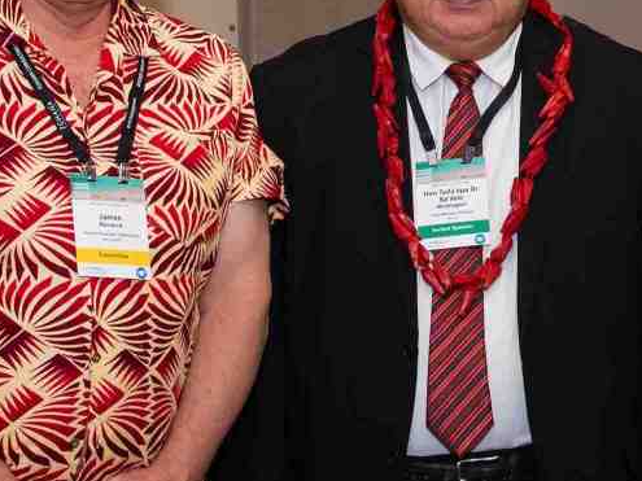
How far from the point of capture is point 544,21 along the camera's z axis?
2519mm

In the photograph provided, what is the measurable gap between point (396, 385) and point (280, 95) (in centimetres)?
54

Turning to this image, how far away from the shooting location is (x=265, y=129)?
8.14ft

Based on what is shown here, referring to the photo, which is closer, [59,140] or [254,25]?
[59,140]

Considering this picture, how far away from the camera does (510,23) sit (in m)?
2.42

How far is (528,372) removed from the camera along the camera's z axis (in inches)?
89.4

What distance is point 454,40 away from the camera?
7.85ft

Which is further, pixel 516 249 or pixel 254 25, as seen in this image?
pixel 254 25

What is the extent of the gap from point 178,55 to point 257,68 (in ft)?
1.10

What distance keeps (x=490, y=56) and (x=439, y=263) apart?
0.38 meters

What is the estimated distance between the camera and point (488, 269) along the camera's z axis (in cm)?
230

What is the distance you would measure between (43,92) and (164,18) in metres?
0.31

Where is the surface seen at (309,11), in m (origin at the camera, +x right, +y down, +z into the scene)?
(-0.04, -0.75, 4.84)

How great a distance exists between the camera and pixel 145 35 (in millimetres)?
2237

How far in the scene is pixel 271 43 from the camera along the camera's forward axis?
481 centimetres

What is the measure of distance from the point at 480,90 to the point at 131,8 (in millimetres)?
585

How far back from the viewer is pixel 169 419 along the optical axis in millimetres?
2158

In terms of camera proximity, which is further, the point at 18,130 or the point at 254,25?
the point at 254,25

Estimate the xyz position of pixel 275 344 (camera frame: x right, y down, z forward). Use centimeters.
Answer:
(-7, 17, 243)

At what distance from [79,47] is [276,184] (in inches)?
14.1

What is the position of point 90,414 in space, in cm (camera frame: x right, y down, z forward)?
(-32, 24, 206)
